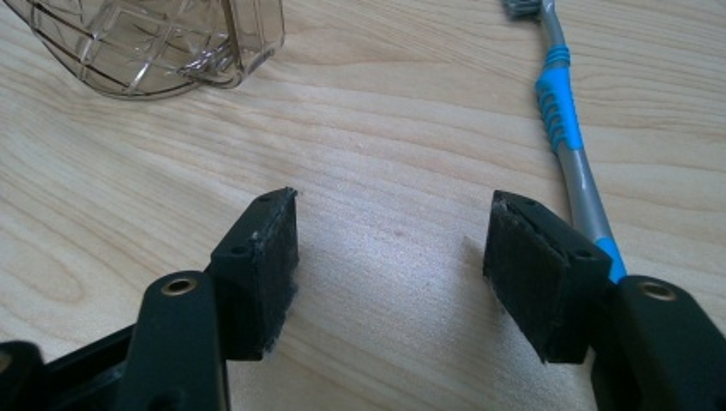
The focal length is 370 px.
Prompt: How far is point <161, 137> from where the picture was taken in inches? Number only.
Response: 5.1

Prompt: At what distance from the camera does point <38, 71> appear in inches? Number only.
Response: 5.7

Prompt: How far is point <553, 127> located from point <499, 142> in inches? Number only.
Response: 0.7

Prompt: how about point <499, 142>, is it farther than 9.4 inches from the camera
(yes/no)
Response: No

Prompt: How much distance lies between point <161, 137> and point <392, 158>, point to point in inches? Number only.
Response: 3.2

